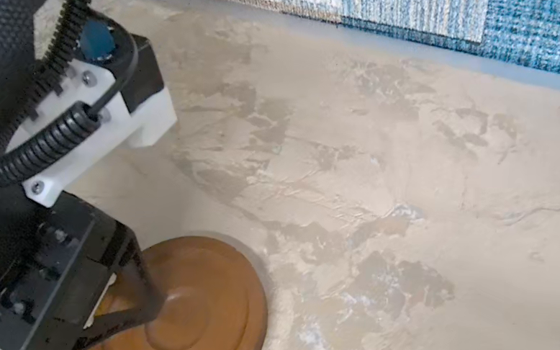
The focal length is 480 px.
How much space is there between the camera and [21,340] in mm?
207

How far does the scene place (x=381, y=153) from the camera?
354 millimetres

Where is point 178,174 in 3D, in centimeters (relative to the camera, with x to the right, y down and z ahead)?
(-7.4, 0.3, 38.1)

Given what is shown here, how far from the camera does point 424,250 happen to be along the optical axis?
30.0 cm

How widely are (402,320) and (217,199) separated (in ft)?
0.51

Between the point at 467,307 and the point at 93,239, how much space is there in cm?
20.3

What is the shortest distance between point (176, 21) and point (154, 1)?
46mm

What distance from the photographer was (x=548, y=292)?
266 mm

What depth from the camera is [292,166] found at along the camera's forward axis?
14.34 inches

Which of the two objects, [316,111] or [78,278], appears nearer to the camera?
[78,278]

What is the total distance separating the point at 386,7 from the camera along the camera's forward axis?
0.45 meters

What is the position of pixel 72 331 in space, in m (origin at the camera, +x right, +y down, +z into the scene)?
(-0.092, 0.067, 0.224)

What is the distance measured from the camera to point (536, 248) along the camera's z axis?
284 millimetres

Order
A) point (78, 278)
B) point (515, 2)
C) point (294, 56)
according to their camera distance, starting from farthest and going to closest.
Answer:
point (294, 56)
point (515, 2)
point (78, 278)

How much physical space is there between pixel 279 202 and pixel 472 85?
0.575ft

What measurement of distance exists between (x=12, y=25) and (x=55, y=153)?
39 mm

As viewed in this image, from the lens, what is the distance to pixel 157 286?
0.30 meters

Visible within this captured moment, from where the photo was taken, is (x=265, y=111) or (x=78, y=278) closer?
(x=78, y=278)

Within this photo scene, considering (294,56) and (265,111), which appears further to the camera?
(294,56)

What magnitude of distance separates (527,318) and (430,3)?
268mm

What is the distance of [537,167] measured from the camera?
1.051 ft

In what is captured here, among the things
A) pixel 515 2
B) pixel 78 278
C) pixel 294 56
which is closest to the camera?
pixel 78 278

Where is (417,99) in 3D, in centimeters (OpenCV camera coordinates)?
(11.0, -5.3, 38.1)
